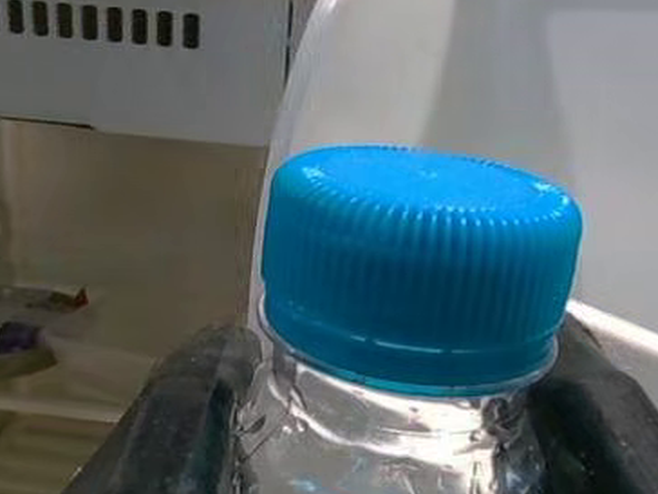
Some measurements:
- the surface at (369, 199) / the surface at (281, 259) distance (cm): 1.2
- the surface at (384, 227) / the surface at (510, 221) distance (cm): 1.1
- the surface at (300, 348) / the surface at (409, 234) distance (cm): 1.8
- the surface at (384, 227) camera range (cm): 6.4
- the surface at (297, 350) depth value (cm): 7.4
- the surface at (409, 234) camera range (cm): 6.4
